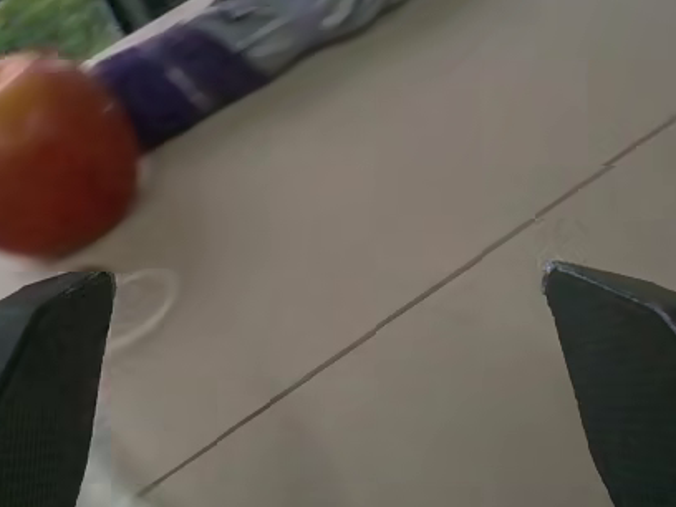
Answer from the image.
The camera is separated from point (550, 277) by 107 mm.
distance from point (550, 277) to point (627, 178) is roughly 106 mm
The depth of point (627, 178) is 197 mm.
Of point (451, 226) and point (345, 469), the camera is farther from point (451, 226).
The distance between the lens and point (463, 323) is 177 mm.
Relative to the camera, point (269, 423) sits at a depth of 173 mm.
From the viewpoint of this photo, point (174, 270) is 242 mm away.
